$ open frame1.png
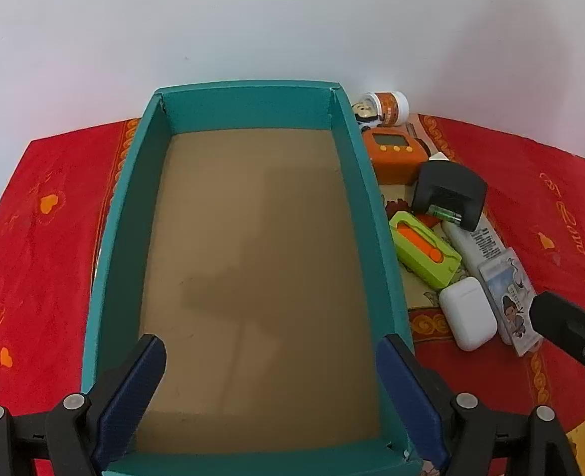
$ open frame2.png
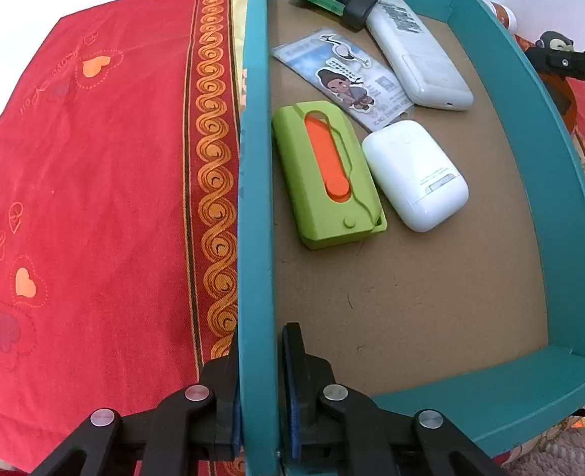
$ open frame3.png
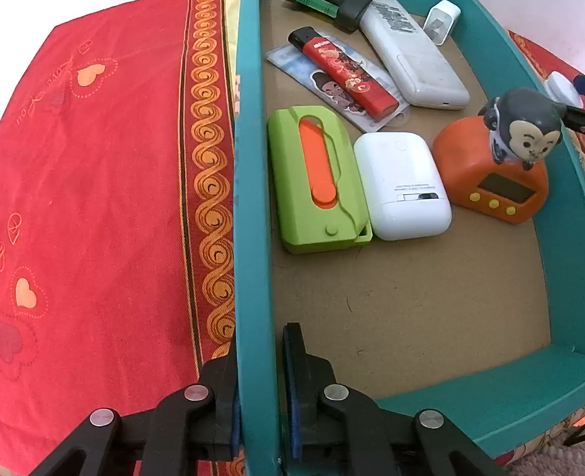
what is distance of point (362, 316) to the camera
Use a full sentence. Point (362, 316) is at a depth of 132 millimetres.
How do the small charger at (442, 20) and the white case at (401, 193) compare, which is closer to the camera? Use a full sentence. In the depth comparison of the small charger at (442, 20) and the white case at (401, 193), the closer one is the white case.
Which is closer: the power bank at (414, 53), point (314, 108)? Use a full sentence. Out of the power bank at (414, 53) and point (314, 108), closest to the camera is point (314, 108).
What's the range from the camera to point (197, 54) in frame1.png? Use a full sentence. The estimated depth of point (197, 54) in frame1.png from the camera is 262 millimetres.
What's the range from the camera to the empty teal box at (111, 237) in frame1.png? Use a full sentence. The camera depth at the empty teal box at (111, 237) in frame1.png is 175 millimetres.
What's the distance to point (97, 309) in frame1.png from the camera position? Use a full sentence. The estimated depth of point (97, 309) in frame1.png from the camera is 150 millimetres.
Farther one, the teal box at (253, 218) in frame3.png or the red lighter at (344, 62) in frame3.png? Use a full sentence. Given the teal box at (253, 218) in frame3.png and the red lighter at (344, 62) in frame3.png, the farther one from the lens is the red lighter.
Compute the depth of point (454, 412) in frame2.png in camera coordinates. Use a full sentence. The estimated depth of point (454, 412) in frame2.png from the camera is 100 millimetres.
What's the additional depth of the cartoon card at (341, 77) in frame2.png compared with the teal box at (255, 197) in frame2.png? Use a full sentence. Along the optical axis, the cartoon card at (341, 77) in frame2.png is offset behind the teal box at (255, 197) in frame2.png by 81 millimetres.
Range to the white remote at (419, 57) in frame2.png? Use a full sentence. The camera depth at the white remote at (419, 57) in frame2.png is 166 millimetres.
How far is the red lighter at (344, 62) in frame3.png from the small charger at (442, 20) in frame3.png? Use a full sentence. distance from the red lighter at (344, 62) in frame3.png to the small charger at (442, 20) in frame3.png is roughly 115 millimetres
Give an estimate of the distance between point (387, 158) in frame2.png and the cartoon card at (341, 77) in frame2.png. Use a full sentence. Measured in 3D, the distance from point (387, 158) in frame2.png to the cartoon card at (341, 77) in frame2.png is 72 millimetres.
